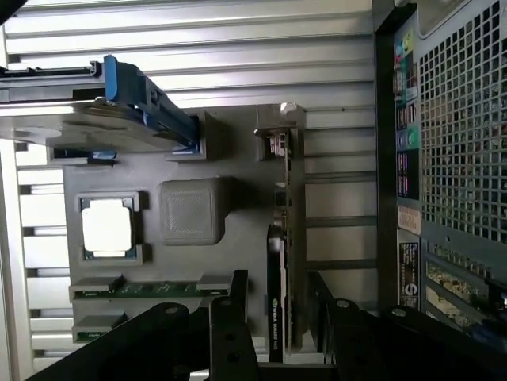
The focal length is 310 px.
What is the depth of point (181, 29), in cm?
27.8
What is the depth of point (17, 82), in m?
0.127
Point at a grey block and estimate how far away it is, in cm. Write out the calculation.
Pixel: (194, 208)
Edges: (193, 180), (196, 245)
Apparent span = √((196 - 193)² + (245 - 180)²) = 65 px
Real span ≈ 2.9 cm
Depth = focal length × real span / apparent span = 310 × 2.9 / 65 = 13.8 cm
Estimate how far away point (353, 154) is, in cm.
27.6
